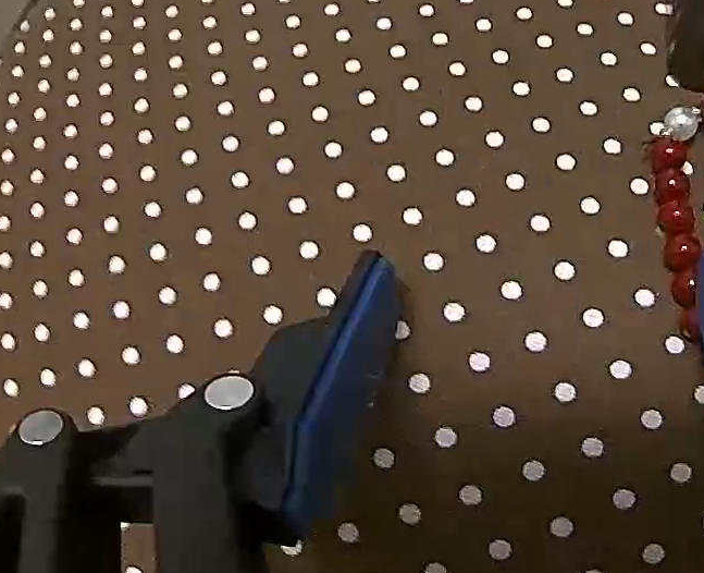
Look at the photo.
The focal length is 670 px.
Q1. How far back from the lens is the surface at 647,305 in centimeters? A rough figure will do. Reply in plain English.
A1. Depth: 12 cm.

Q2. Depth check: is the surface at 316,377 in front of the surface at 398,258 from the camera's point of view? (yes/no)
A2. Yes.

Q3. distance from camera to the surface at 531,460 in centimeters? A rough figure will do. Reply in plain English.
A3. Close to 12 cm.

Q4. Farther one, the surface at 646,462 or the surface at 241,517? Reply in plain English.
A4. Farther: the surface at 646,462

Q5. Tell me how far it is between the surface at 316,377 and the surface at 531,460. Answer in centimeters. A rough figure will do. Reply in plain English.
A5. Estimated: 5 cm.

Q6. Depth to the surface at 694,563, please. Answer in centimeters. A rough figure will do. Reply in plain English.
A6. The depth is 10 cm.

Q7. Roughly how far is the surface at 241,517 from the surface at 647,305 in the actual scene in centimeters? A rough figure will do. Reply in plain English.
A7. About 9 cm.

